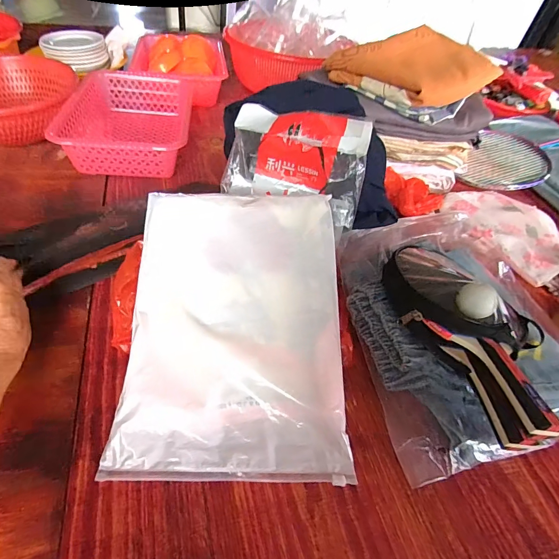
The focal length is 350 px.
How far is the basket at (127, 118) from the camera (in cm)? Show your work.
Edge pixels: (46, 128), (190, 127)
True span ≈ 27.9 cm
Span in pixels = sqrt((190 - 46)^2 + (128 - 127)^2) = 144 px
Depth = focal length * true span / span in pixels = 350 * 27.9 / 144 = 67.8 cm
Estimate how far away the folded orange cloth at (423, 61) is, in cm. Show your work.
Edge pixels: (323, 63), (501, 74)
True span ≈ 32.4 cm
Span in pixels = sqrt((501 - 323)^2 + (74 - 63)^2) = 178 px
Depth = focal length * true span / span in pixels = 350 * 32.4 / 178 = 63.7 cm
